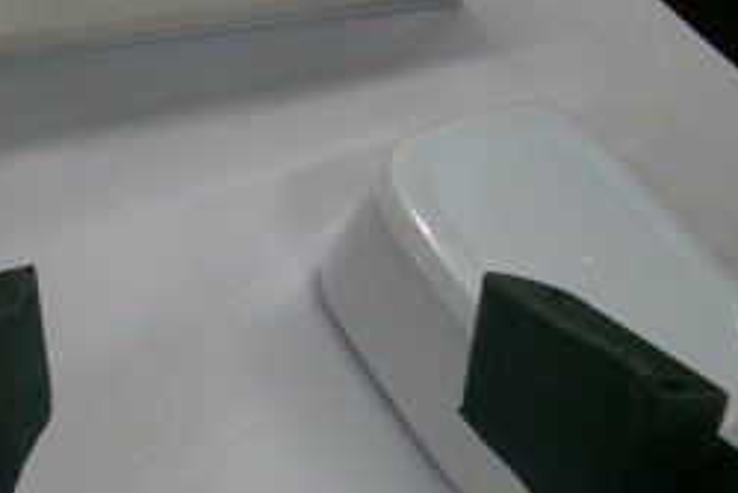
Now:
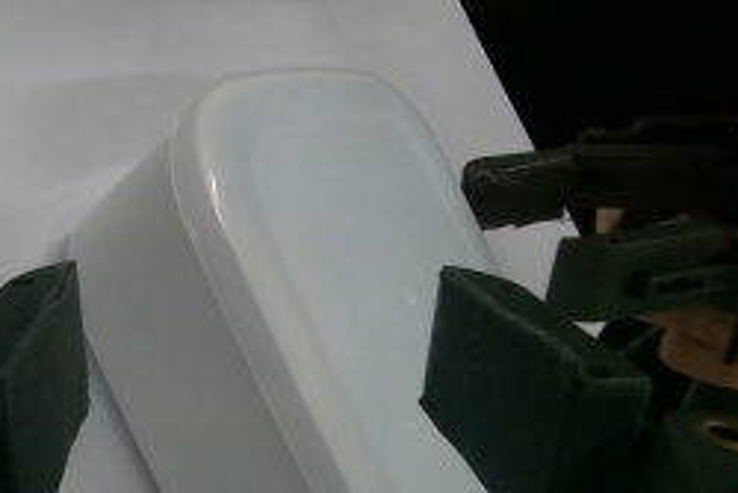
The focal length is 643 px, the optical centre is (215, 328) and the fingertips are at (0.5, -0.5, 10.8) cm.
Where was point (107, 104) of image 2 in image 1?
[333, 177]
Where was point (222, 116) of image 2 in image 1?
[408, 160]
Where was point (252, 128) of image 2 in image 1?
[433, 163]
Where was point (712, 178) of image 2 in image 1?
out of view
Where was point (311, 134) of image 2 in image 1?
[482, 157]
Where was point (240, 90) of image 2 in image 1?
[421, 138]
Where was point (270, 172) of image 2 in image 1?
[450, 190]
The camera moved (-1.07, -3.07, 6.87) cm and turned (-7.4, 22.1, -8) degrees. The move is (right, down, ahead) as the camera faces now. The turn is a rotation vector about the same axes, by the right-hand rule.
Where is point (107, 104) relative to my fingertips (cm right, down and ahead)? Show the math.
Same point in image 1: (333, 177)
Lens distortion: small, but the point shifts too little to triangulate reliably
Estimated depth ~ 20.0 cm
Right of the camera = (x - centre x) * depth / focal length = (107 - 215) * 20.0 / 643 = -3.4 cm
Down from the camera = (y - centre y) * depth / focal length = (104 - 328) * 20.0 / 643 = -7.0 cm
From the fingertips = (right, down, depth) - fingertips = (-3.4, -7.0, 20.0) - (0.5, -0.5, 10.8) = (-3.9, -6.5, 9.2) cm
Between the fingers? no
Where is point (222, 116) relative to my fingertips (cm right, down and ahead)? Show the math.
Same point in image 1: (408, 160)
Lens distortion: small
Without the rotation = (408, 160) rotated by (7.4, -22.1, 8) degrees = (184, 89)
Parallax in x = 184 - 222 = -38 px
Pixels from centre = 184 - 215 = -31 px
Depth = (focal length * move right - pixels from centre * move ahead) / parallax = (643 * (-1.07) - (-31) * 6.87) / (-38) = (-688.01 - (-212.97)) / (-38) = -475.04 / (-38) = 12.5 cm
Right of the camera = (x - centre x) * depth / focal length = (222 - 215) * 12.5 / 643 = 0.1 cm
Down from the camera = (y - centre y) * depth / focal length = (116 - 328) * 12.5 / 643 = -4.1 cm
From the fingertips = (right, down, depth) - fingertips = (0.1, -4.1, 12.5) - (0.5, -0.5, 10.8) = (-0.4, -3.6, 1.7) cm
Between the fingers? no
